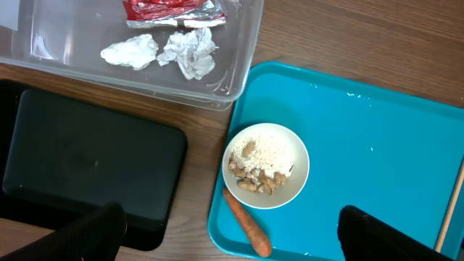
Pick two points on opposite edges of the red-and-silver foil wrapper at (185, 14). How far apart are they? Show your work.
True size ≈ 12.4 cm
Edge pixels: (127, 14), (225, 14)
Apparent size = 225 - 127 = 98 px
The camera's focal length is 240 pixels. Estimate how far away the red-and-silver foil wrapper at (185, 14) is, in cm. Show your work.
Distance from the camera = focal length × true size / apparent size = 240 × 12.4 / 98 = 30.4 cm
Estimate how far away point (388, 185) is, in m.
0.381
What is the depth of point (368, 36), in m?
0.358
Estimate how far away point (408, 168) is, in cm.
38.0
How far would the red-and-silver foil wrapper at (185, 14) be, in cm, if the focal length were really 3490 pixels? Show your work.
Distance from the camera = focal length × true size / apparent size = 3490 × 12.4 / 98 = 441.6 cm
